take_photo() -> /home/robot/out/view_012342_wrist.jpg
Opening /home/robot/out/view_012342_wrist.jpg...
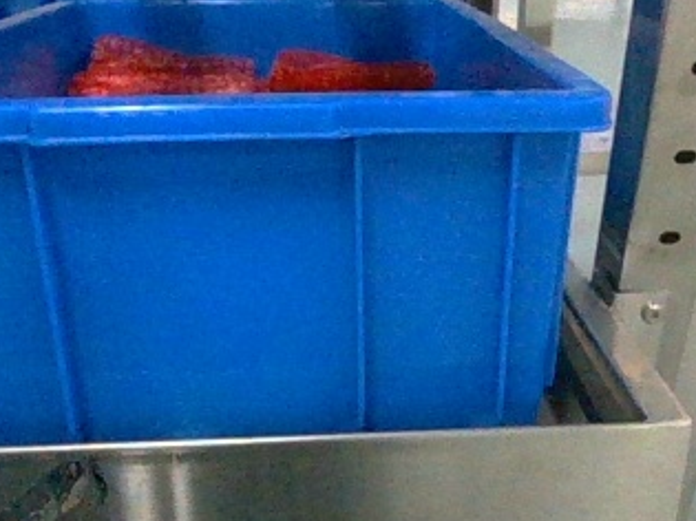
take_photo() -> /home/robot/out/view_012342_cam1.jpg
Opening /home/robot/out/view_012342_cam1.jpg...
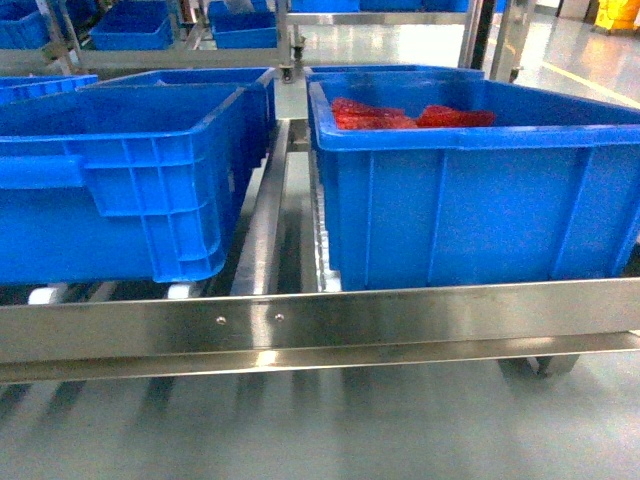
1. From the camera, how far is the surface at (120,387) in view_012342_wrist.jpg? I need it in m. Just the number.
0.410
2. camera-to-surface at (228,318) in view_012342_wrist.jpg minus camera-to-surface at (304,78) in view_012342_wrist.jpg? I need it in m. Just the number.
-0.328
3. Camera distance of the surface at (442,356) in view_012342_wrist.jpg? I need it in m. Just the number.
0.412
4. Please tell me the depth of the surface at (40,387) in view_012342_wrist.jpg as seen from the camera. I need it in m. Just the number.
0.408
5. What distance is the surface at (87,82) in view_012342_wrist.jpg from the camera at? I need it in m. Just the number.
0.749
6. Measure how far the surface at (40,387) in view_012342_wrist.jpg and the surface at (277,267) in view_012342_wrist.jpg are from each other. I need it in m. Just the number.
0.125
